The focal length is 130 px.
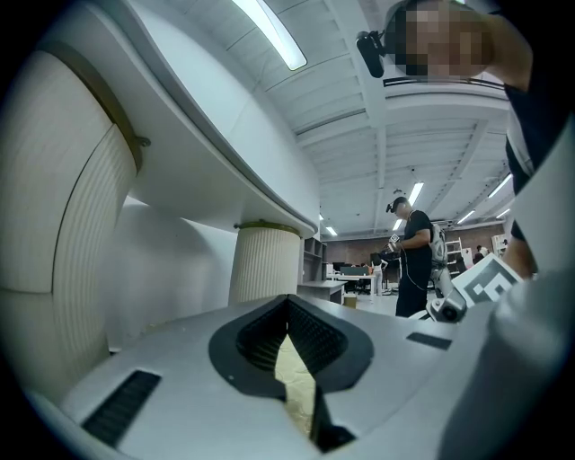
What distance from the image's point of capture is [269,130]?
4.171 ft

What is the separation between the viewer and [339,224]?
5085mm

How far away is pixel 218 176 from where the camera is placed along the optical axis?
0.26 metres

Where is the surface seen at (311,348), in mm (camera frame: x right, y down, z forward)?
(17, 77, 69)

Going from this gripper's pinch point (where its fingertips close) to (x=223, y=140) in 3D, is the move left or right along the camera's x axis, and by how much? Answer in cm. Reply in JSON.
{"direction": "left", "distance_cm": 11.0}

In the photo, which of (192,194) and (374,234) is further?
(374,234)

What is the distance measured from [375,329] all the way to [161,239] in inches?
28.62

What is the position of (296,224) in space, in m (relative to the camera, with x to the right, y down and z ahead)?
(0.044, -0.013, 0.493)

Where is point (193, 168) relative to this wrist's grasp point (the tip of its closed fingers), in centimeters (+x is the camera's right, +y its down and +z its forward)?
(-19.1, -17.3, 12.1)

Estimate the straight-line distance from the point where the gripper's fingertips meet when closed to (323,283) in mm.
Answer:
1596

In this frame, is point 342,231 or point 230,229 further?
point 342,231

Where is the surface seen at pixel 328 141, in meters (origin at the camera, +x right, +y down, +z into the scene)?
(0.716, -1.424, 1.967)

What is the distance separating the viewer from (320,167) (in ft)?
8.39

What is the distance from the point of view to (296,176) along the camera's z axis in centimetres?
171.3

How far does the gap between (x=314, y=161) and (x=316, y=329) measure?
2.77 meters

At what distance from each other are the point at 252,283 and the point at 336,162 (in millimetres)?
2653

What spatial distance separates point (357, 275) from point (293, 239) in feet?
11.91

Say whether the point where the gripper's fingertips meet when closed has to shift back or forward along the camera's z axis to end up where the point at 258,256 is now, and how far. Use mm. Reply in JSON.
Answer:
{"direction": "forward", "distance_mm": 361}

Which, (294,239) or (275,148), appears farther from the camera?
(275,148)

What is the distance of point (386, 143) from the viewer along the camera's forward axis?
1.70 m

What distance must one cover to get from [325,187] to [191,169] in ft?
10.65

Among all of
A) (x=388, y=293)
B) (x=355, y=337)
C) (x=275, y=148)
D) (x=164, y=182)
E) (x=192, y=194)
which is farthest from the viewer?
(x=388, y=293)

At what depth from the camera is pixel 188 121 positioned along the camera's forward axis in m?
0.14

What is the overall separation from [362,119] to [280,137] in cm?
115.4

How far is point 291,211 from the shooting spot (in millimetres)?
432

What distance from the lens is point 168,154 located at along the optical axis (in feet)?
0.62

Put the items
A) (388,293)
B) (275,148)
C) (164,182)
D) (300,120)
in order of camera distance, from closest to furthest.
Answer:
(164,182) < (275,148) < (300,120) < (388,293)
